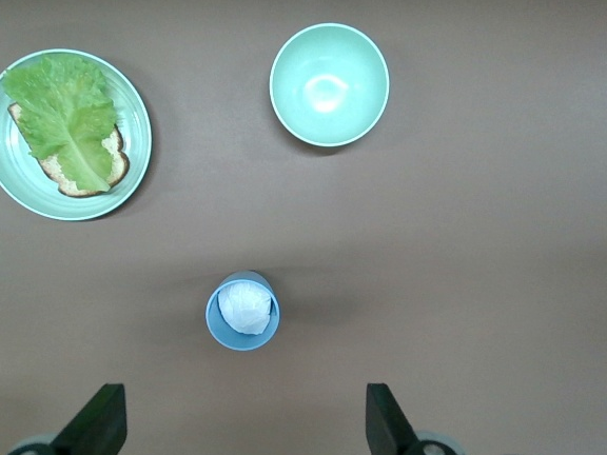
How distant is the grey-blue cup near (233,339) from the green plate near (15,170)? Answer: approximately 34.0 centimetres
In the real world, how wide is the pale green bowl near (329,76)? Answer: approximately 13.5 centimetres
